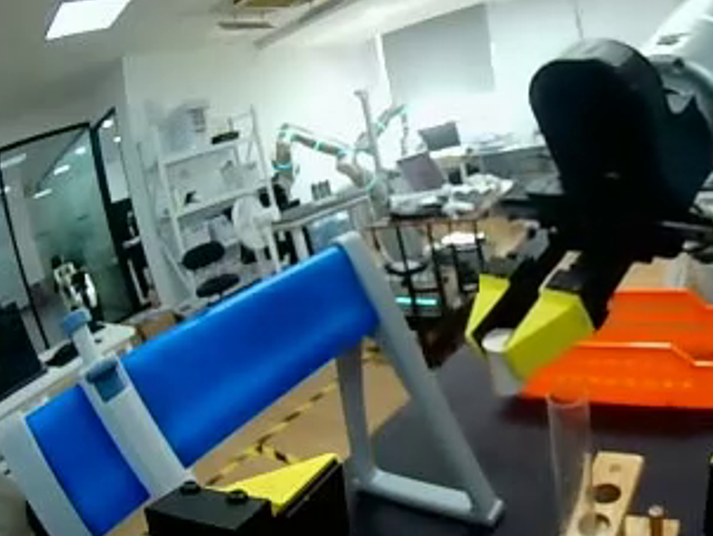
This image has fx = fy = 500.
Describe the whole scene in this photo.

This is a bright lab or workshop with robot arms, shelves and cluttered desks in the background. In front, a dark table holds a wooden rack, a clear tube and an orange plastic bin, and a black gripper with yellow fingers reaches in from the upper right. A grey frame with a blue panel stands at the left.

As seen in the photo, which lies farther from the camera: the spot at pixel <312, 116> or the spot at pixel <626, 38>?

My answer is the spot at pixel <312, 116>.

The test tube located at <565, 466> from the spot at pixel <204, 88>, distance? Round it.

Around 18 feet, point to point.

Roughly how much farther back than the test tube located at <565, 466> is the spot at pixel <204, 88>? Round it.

About 15 feet further away.

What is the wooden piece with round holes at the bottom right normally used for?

It is normally used to hold test tubes upright.

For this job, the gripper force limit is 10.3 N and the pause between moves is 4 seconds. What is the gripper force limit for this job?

10.3 N

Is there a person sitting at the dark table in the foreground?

No, nobody is there.

